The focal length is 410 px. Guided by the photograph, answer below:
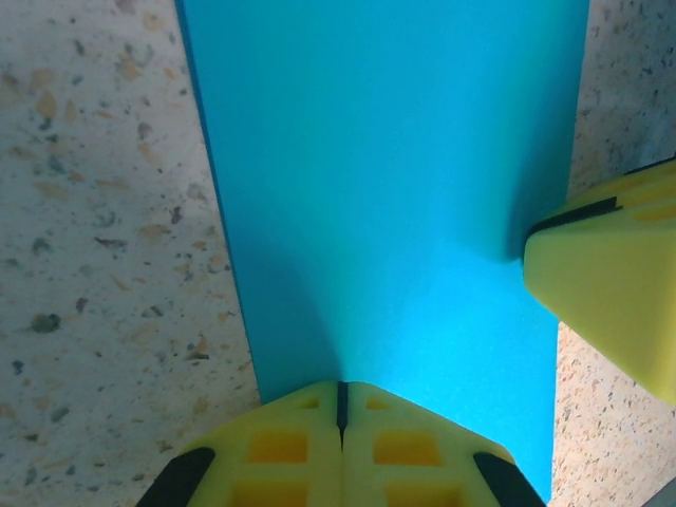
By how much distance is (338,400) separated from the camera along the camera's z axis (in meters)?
0.079

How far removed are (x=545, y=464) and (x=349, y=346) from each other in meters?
0.115

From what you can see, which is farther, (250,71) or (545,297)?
(545,297)

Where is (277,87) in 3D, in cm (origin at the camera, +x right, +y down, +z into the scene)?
(-1.0, -2.8, 6.9)

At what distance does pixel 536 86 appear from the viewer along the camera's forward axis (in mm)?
98

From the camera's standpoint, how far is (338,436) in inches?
2.63

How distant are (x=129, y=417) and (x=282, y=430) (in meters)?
0.028

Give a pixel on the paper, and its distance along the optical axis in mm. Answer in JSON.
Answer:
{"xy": [391, 158], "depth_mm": 84}

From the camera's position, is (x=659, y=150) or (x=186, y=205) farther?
(x=659, y=150)

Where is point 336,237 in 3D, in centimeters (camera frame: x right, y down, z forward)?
(0.0, -0.3, 8.3)

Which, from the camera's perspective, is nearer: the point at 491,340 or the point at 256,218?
the point at 256,218

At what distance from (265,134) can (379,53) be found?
0.027 m

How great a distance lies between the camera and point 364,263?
8.8 cm

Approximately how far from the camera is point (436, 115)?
87 mm

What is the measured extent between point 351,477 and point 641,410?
0.638 feet

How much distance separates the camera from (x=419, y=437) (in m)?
0.070

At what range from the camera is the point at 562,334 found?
0.446ft

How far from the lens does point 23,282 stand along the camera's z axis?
0.196 feet
